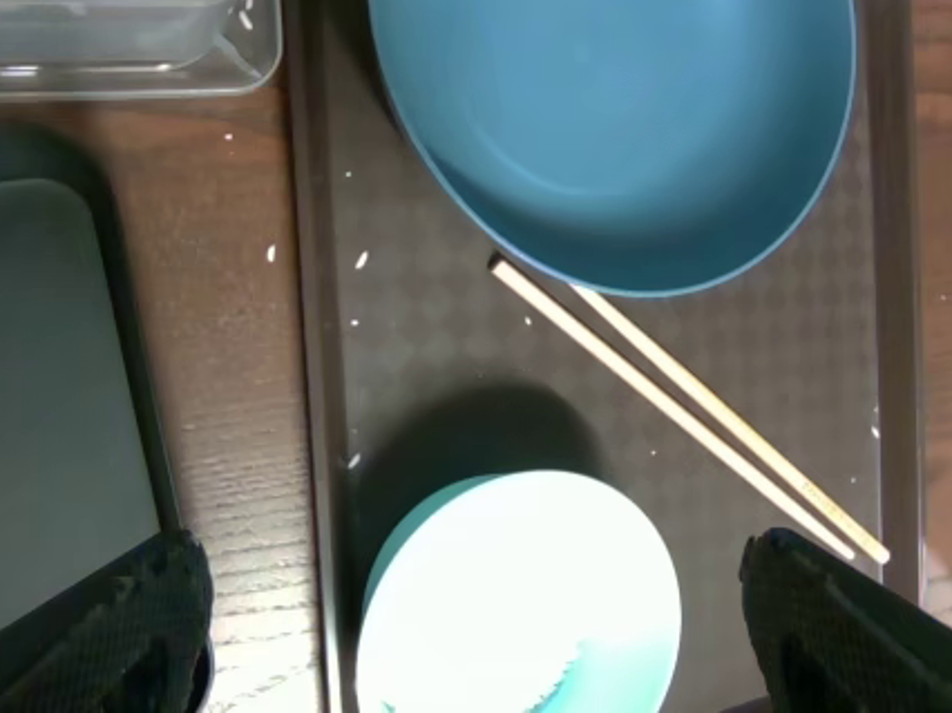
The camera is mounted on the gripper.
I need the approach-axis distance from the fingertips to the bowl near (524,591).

~14.3 cm

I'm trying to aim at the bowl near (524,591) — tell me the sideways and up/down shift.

Right 2.1 cm / down 15.8 cm

